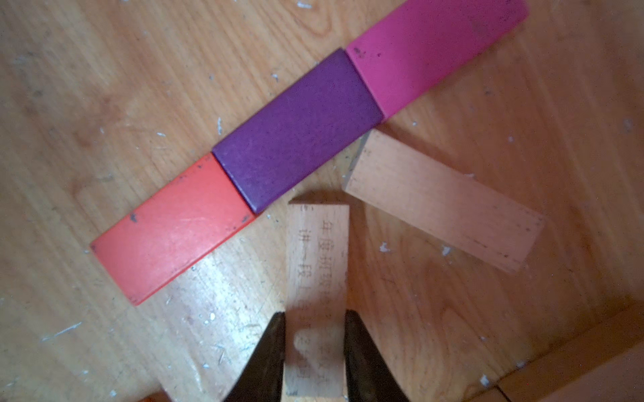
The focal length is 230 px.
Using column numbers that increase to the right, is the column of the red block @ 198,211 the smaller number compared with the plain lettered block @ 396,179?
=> Yes
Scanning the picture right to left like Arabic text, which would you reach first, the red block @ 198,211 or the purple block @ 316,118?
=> The purple block
